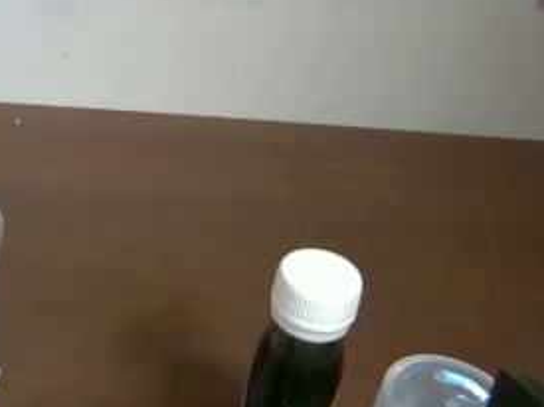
Q: Which lies at the greater depth: the surface at (62, 271) or the surface at (521, 129)?
A: surface at (521, 129)
Q: Which lies at the greater depth: the surface at (511, 172) or the surface at (287, 265)?
A: surface at (511, 172)
Q: Which lies at the greater depth: the surface at (204, 87) or the surface at (444, 340)?
A: surface at (204, 87)
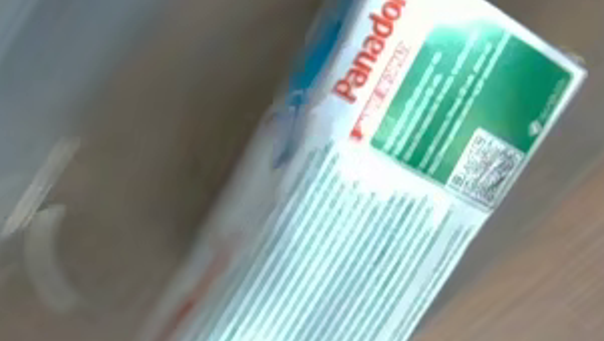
Q: Which lies at the greater depth: the surface at (27, 153) or the surface at (586, 45)?
A: surface at (27, 153)
Q: Which lies at the greater depth: the surface at (263, 59) or the surface at (546, 65)?
A: surface at (263, 59)
Q: Which lies at the greater depth: the surface at (87, 265) or the surface at (476, 111)?
A: surface at (87, 265)
